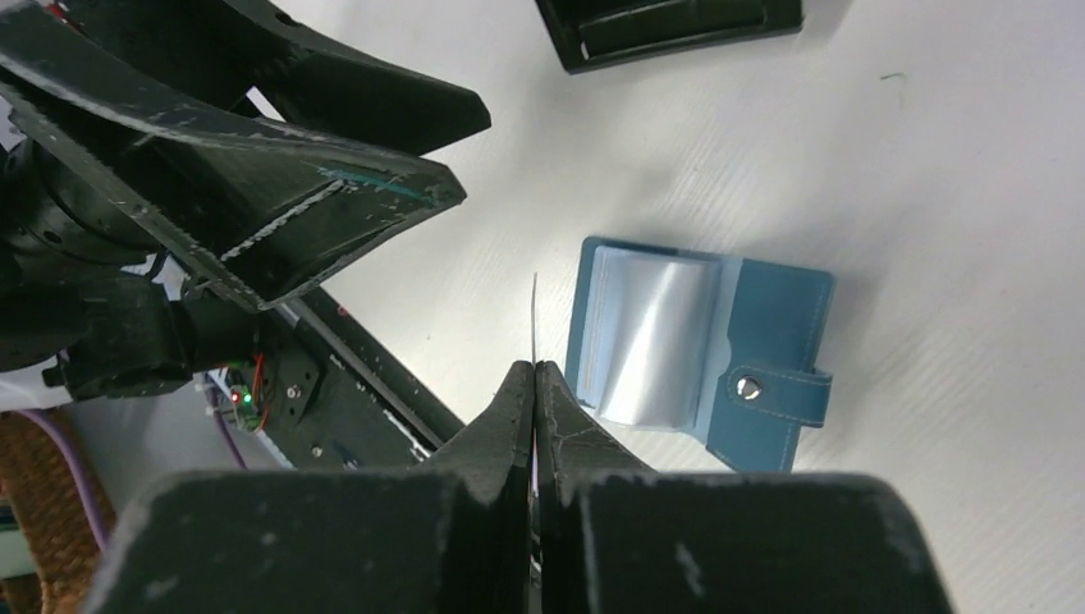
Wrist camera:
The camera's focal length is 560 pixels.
What width must the gripper clear to close on the wallet? A rough figure will do.
Answer:
That'd be about 4 in.
Estimate the camera's range to the wallet. A rough figure will do.
Answer:
The camera is 12 in from the wallet.
